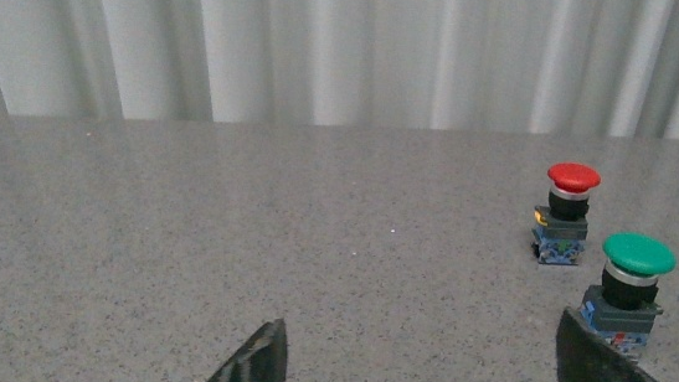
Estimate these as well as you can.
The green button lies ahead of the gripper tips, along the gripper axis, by 15.1 cm.
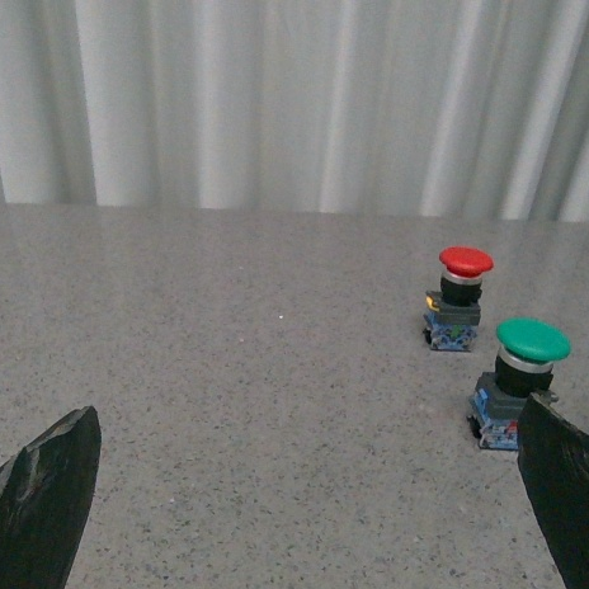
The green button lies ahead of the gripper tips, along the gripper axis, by 15.0 cm.
